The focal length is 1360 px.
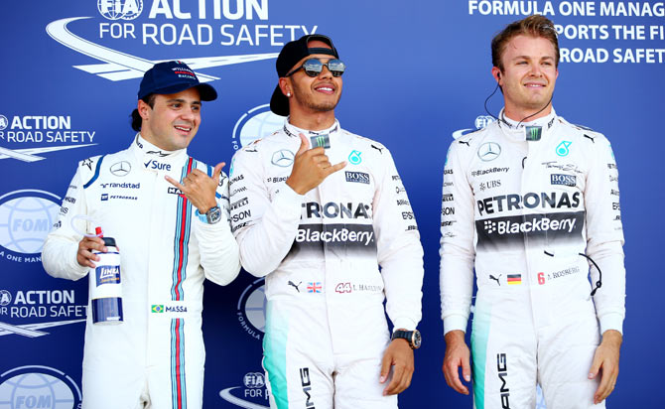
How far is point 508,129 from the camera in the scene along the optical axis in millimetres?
5156

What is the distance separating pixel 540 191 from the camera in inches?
193

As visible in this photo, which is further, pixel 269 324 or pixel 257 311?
pixel 257 311

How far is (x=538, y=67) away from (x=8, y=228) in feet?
8.67

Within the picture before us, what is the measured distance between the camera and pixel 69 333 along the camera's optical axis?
6.26 meters

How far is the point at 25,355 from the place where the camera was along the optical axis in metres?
6.18

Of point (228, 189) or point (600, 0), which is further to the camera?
point (600, 0)

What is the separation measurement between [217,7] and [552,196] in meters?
2.37

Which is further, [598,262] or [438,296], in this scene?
[438,296]

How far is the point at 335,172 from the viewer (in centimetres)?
490

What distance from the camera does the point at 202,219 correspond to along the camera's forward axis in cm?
452

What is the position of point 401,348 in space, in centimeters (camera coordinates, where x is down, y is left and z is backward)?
(48, -23, -455)

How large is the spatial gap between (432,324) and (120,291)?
247cm

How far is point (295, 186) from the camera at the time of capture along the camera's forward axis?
4426 millimetres

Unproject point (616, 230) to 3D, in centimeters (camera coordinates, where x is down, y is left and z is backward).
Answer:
(9, -101, -482)

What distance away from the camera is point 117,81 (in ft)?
21.3

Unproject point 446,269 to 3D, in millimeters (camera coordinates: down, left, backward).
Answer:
(240, -420, -5035)

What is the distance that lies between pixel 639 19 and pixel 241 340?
8.95 feet

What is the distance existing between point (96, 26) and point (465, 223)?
2.32m

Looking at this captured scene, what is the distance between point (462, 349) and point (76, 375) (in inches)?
85.7

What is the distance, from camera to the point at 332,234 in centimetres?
480
